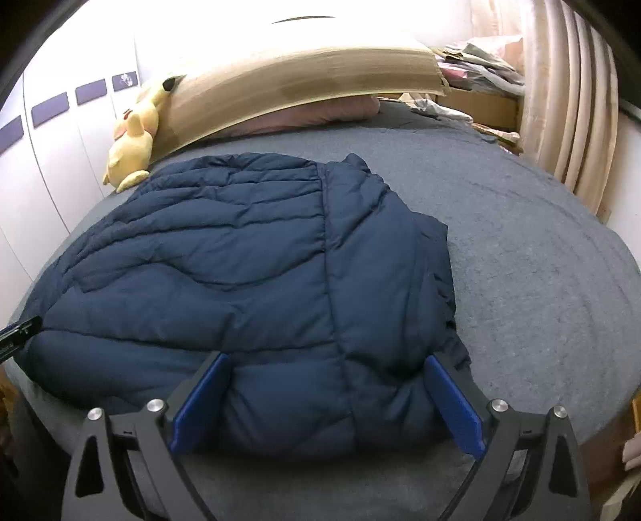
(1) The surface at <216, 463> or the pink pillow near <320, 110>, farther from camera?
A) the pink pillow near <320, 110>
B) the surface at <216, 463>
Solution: A)
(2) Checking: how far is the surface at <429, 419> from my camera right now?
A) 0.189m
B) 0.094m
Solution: B)
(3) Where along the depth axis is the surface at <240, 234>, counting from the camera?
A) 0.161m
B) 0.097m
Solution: A)
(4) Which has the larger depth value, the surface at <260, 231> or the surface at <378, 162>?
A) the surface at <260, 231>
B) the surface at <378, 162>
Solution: B)
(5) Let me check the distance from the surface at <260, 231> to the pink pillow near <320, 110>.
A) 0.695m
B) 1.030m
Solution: A)
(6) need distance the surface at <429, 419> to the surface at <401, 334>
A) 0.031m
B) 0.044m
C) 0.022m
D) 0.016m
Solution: B)
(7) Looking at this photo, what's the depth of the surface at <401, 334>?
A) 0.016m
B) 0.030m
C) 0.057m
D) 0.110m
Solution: D)
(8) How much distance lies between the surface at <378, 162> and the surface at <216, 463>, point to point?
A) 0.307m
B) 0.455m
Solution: B)
